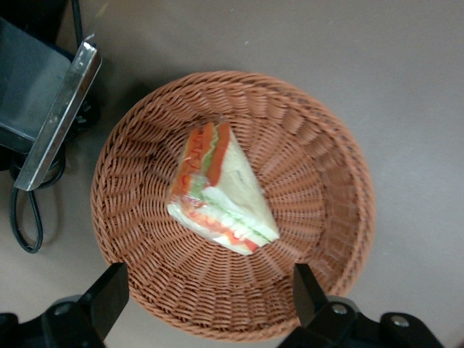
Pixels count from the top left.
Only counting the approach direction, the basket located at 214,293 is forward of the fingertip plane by 17.0 cm.
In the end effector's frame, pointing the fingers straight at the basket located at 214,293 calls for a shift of 1.1 cm to the left and 12.2 cm down.
